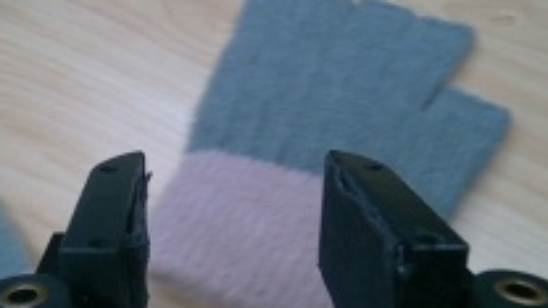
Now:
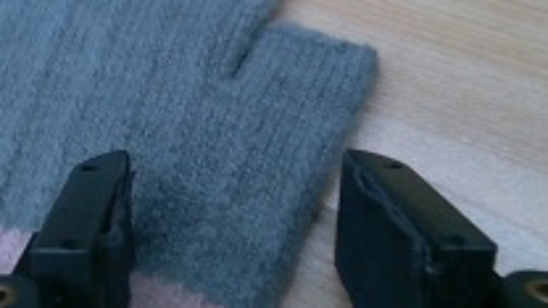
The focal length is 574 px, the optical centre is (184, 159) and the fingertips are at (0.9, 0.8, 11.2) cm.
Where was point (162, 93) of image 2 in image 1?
[382, 112]
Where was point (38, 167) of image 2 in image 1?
[305, 142]
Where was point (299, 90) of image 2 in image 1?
[463, 123]
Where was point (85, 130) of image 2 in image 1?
[335, 126]
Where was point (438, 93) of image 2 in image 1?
[547, 143]
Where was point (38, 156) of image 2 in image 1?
[305, 137]
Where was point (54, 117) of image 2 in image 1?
[314, 118]
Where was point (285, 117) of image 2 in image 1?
[456, 135]
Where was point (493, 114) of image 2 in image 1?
out of view
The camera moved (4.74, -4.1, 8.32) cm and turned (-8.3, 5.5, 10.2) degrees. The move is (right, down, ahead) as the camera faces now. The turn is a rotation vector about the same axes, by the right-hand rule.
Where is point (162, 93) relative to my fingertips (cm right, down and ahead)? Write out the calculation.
In image 1: (382, 112)
Lens distortion: small
Corrected for the turn = (382, 112) rotated by (8.3, -5.5, -10.2) degrees = (308, 0)
Shift in x = 308 - 162 = 146 px
Pixels from centre = 308 - 184 = 124 px
Depth = (focal length × move right - pixels from centre × move ahead) / shift = (574 × 4.74 - 124 × 8.32) / 146 = (2720.76 - 1031.68) / 146 = 1689.08 / 146 = 11.6 cm
Right of the camera = (x - centre x) × depth / focal length = (162 - 184) × 11.6 / 574 = -0.4 cm
Down from the camera = (y - centre y) × depth / focal length = (93 - 159) × 11.6 / 574 = -1.3 cm
From the fingertips = (right, down, depth) - fingertips = (-0.4, -1.3, 11.6) - (0.9, 0.8, 11.2) = (-1.3, -2.1, 0.4) cm
Between the fingers? no
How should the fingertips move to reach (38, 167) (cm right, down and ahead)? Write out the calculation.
In image 1: (305, 142)
Lens distortion: small
Corrected for the turn = (305, 142) rotated by (8.3, -5.5, -10.2) degrees = (238, 43)
Shift in x = 238 - 38 = 200 px
Pixels from centre = 238 - 184 = 54 px
Depth = (focal length × move right - pixels from centre × move ahead) / shift = (574 × 4.74 - 54 × 8.32) / 200 = (2720.76 - 449.28) / 200 = 2271.48 / 200 = 11.4 cm
Right of the camera = (x - centre x) × depth / focal length = (38 - 184) × 11.4 / 574 = -2.9 cm
Down from the camera = (y - centre y) × depth / focal length = (167 - 159) × 11.4 / 574 = 0.2 cm
From the fingertips = (right, down, depth) - fingertips = (-2.9, 0.2, 11.4) - (0.9, 0.8, 11.2) = (-3.8, -0.6, 0.2) cm
Between the fingers? maybe
